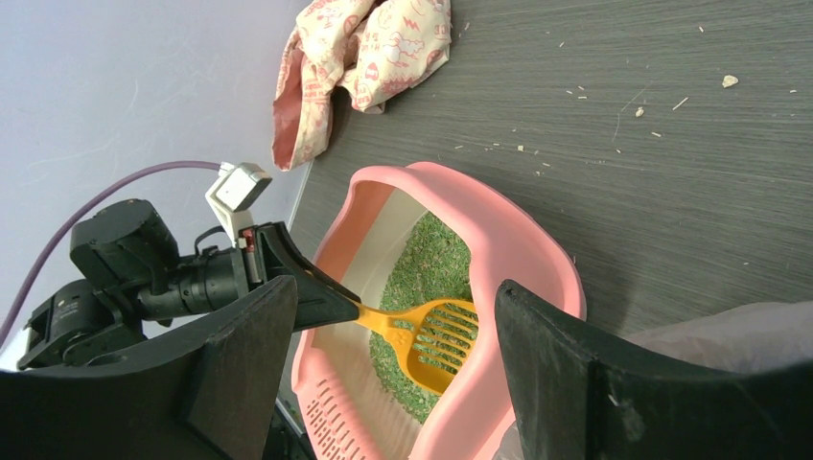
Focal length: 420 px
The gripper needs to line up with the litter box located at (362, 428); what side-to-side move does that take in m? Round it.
left: 0.04
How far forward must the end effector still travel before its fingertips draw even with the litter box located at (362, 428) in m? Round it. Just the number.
0.05
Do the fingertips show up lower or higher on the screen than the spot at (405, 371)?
higher
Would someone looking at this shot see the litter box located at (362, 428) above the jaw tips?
no
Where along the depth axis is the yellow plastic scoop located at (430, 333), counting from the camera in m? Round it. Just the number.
0.42
